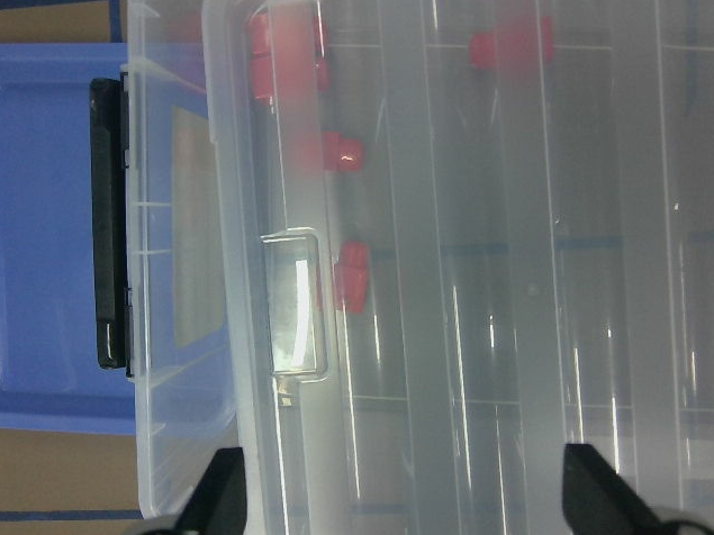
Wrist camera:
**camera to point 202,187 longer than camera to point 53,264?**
No.

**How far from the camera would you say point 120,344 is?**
Approximately 32.1 centimeters.

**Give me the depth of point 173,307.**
Approximately 32.2 centimeters.

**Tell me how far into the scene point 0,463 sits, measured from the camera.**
Approximately 48.8 centimeters.

